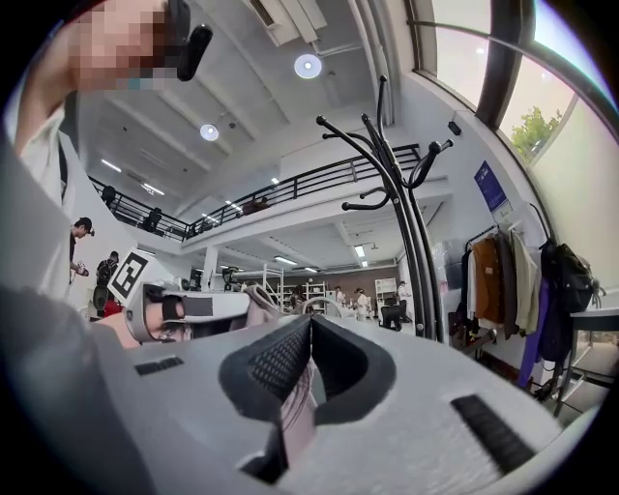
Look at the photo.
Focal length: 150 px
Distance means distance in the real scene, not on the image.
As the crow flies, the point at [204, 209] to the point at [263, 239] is 4.65 m.
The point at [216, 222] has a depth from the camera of 4.35 m.
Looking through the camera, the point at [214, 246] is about 3.62 m away.
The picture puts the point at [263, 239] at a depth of 3.79 m.
